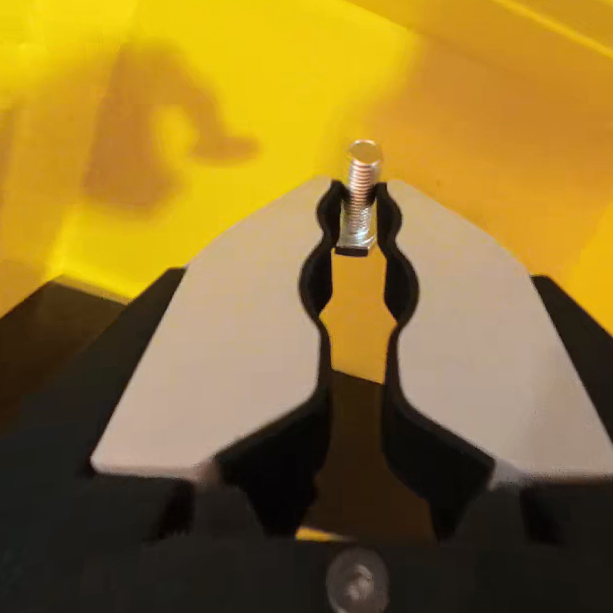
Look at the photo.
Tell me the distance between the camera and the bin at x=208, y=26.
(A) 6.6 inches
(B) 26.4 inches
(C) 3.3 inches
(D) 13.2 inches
A

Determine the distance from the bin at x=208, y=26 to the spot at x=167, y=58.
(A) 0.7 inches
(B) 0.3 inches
A

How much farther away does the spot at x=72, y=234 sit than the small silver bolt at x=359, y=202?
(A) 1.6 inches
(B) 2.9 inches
B

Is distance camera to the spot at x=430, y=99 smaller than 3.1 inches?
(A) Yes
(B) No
B

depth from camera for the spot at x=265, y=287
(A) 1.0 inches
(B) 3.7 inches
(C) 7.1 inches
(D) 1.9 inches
B

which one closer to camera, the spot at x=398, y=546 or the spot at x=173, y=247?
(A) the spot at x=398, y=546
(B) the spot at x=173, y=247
A

